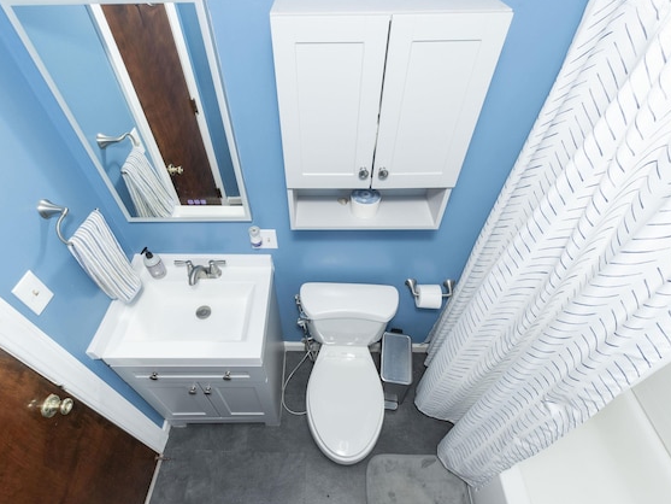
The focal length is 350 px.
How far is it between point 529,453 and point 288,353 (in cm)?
135

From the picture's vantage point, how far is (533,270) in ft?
3.51

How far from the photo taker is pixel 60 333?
1098 mm

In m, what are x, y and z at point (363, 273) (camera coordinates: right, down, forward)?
(0.13, 0.10, 1.69)

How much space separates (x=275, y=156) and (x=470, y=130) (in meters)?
0.63

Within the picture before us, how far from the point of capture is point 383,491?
1701mm

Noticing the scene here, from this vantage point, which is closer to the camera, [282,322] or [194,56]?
[194,56]

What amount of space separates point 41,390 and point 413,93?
1409 mm

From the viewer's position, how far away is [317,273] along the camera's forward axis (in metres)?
1.69

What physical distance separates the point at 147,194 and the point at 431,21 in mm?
1156

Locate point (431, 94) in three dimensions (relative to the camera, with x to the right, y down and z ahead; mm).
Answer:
(252, -416, 931)

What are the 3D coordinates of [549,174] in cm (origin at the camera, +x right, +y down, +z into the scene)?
(61, -22, 103)

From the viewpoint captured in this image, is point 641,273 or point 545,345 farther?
point 545,345

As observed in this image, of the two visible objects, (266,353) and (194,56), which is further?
(266,353)

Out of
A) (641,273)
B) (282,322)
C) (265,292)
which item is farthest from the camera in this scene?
(282,322)

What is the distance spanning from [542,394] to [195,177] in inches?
55.7

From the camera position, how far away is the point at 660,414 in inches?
54.6

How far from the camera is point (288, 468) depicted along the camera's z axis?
1.75 m

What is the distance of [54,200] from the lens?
42.3 inches

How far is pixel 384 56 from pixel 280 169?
1.77ft

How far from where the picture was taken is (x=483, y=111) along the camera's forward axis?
111 cm

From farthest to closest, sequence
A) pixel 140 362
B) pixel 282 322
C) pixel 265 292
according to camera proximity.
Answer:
pixel 282 322
pixel 265 292
pixel 140 362

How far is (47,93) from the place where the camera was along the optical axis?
1030mm
